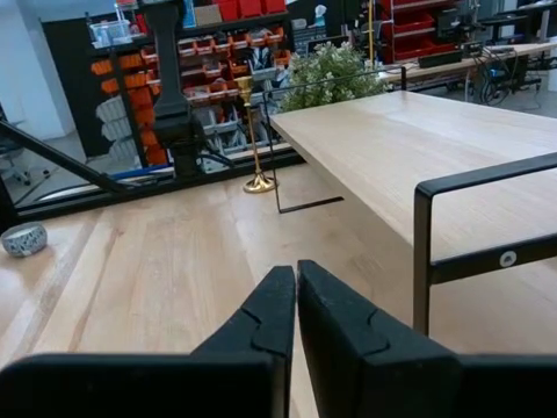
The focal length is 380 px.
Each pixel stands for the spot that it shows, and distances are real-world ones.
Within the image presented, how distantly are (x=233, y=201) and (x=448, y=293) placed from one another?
389 millimetres

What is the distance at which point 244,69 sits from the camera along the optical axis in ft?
7.548

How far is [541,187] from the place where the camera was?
8.12 inches

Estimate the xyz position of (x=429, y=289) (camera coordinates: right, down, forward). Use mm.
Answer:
(64, 34, 163)

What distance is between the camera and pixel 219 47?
87.07 inches

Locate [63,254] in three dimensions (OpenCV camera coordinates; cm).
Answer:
(-33.1, 7.1, 55.7)

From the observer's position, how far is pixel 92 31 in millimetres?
2556

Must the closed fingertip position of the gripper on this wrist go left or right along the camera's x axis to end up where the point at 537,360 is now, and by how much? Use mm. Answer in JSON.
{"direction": "right", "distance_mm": 20}

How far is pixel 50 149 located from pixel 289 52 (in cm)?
194.5

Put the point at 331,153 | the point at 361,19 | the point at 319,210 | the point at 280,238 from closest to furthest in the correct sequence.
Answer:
the point at 331,153 → the point at 280,238 → the point at 319,210 → the point at 361,19

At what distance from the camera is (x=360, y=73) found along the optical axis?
614mm

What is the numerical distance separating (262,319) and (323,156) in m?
0.261

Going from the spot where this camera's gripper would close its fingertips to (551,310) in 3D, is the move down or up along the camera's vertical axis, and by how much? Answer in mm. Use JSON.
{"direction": "down", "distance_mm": 67}

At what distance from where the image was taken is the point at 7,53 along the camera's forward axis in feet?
13.434

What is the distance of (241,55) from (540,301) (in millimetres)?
2241

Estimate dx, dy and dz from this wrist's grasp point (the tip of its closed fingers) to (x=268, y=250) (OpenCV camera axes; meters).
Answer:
(-0.018, 0.034, 0.376)

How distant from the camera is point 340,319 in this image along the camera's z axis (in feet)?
0.227

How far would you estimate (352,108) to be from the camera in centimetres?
47.2

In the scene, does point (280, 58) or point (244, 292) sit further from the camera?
point (280, 58)

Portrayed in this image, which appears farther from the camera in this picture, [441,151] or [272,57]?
[272,57]

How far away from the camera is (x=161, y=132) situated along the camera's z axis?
2.301ft

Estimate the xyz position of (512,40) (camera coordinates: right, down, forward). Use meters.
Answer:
(2.932, -2.122, 4.868)

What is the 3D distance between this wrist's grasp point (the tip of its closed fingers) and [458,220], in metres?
0.116

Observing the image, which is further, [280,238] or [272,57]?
[272,57]

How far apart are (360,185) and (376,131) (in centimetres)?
13.2

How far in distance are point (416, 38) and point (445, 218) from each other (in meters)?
5.677

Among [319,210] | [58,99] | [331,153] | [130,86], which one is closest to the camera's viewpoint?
[331,153]
